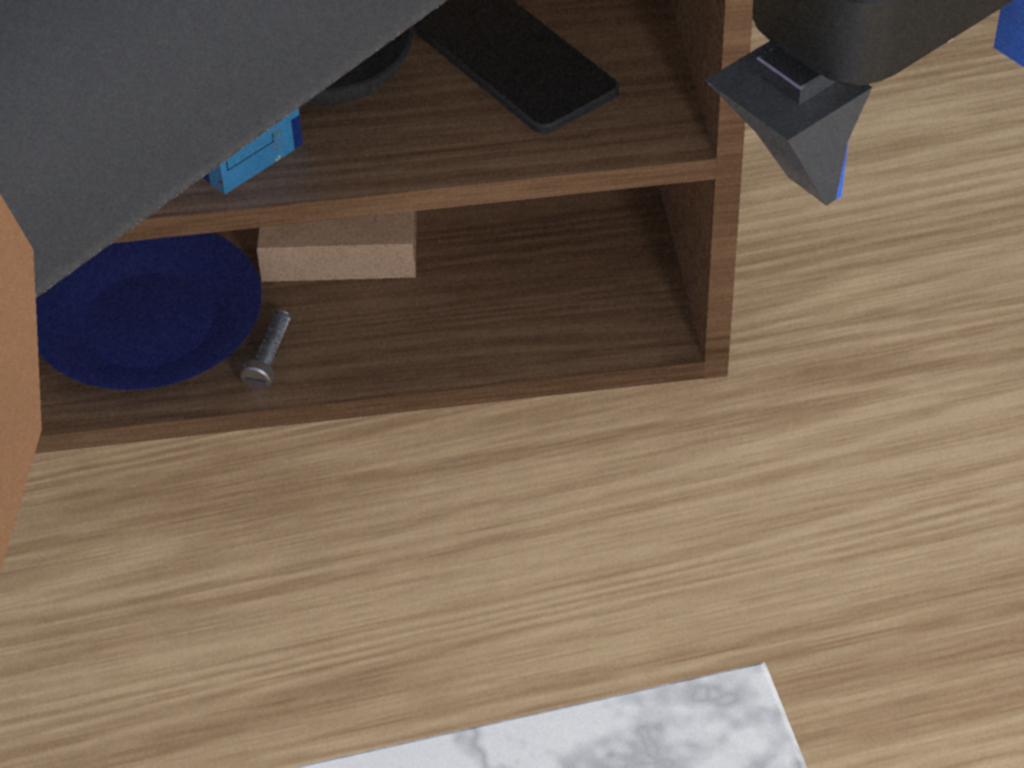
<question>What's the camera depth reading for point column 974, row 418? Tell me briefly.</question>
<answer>Looks like 1.56 metres.</answer>
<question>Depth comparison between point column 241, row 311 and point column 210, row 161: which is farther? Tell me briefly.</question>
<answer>That would be point column 241, row 311.</answer>
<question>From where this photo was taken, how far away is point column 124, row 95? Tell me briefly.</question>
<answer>0.23 metres.</answer>
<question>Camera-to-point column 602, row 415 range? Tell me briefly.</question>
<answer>Roughly 1.57 metres.</answer>
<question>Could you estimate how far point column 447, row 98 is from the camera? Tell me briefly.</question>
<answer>The camera is 1.48 metres from point column 447, row 98.</answer>
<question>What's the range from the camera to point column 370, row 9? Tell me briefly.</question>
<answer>Maybe 0.27 metres.</answer>
